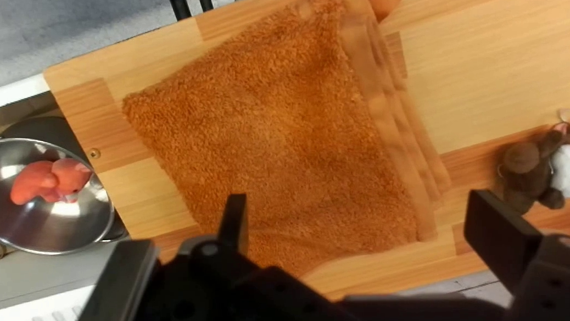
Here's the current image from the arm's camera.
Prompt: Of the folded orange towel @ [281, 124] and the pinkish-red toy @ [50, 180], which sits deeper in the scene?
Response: pinkish-red toy

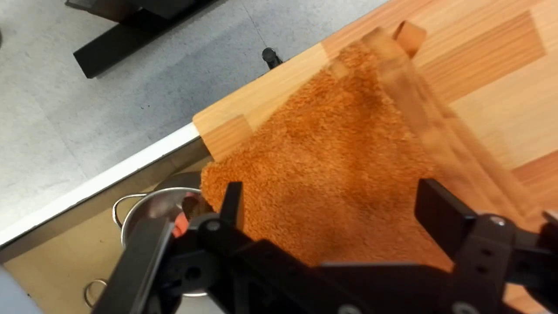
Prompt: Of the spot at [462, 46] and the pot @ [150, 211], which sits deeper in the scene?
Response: pot @ [150, 211]

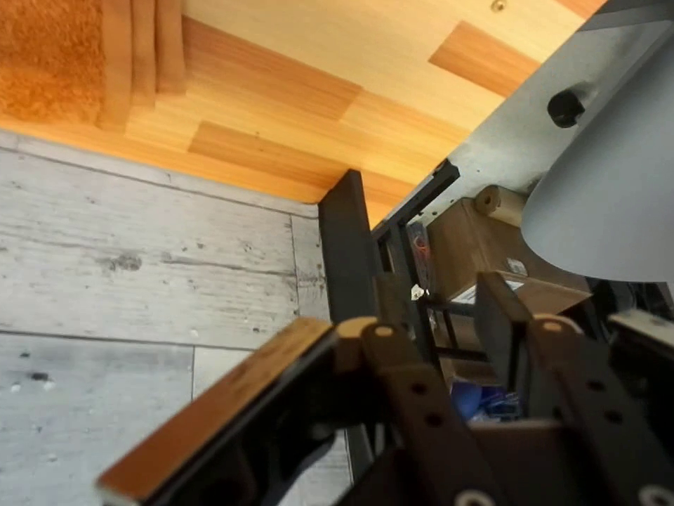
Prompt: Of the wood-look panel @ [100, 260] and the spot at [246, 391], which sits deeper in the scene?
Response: wood-look panel @ [100, 260]

